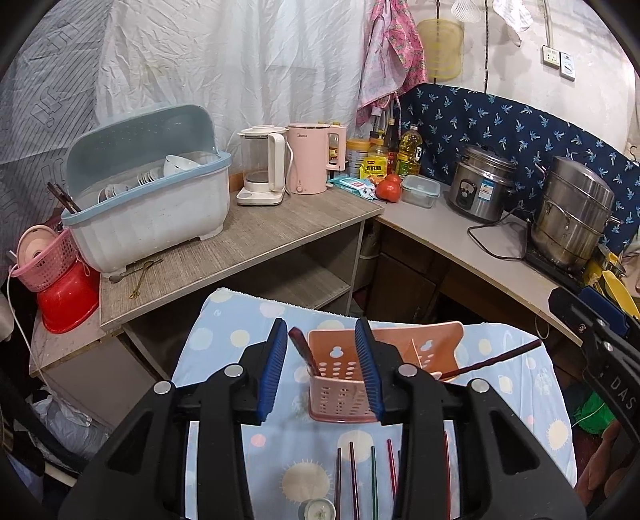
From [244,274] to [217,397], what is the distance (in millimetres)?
933

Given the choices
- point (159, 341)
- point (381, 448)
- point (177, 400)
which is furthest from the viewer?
point (159, 341)

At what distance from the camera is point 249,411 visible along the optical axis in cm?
6.3

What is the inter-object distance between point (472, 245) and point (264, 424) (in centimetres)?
71.3

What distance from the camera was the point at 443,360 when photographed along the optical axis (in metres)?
0.279

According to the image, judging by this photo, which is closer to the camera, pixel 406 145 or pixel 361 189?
pixel 361 189

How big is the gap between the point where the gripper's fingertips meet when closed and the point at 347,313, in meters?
0.953

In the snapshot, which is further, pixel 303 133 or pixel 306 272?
pixel 306 272

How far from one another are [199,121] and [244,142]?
0.220 meters

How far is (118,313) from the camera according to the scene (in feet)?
1.102

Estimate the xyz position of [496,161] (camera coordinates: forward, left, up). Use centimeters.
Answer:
(64.2, -61.0, 34.3)

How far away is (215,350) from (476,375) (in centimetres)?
44.9

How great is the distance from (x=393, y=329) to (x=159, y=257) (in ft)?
1.652

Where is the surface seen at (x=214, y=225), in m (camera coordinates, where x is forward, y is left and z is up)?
(0.535, 0.247, 0.080)

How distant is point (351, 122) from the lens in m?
0.992

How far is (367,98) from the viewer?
942 mm

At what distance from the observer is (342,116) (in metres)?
0.943

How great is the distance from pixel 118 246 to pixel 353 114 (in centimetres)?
103.5

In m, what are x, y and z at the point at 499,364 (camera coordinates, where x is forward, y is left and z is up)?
(0.339, -0.335, -0.195)

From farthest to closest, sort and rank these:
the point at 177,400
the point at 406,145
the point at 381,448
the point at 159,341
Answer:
the point at 406,145
the point at 159,341
the point at 381,448
the point at 177,400

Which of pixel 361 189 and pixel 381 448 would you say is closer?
pixel 381 448

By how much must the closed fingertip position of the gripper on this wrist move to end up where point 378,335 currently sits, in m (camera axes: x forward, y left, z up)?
(0.136, -0.066, -0.051)

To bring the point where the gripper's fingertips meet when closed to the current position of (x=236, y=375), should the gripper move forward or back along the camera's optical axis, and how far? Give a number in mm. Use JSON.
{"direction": "back", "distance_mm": 58}

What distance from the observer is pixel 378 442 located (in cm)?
26.3

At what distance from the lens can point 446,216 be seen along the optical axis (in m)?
0.801

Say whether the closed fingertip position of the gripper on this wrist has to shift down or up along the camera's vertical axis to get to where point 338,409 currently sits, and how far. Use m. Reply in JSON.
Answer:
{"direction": "down", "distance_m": 0.150}

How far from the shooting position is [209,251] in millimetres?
507
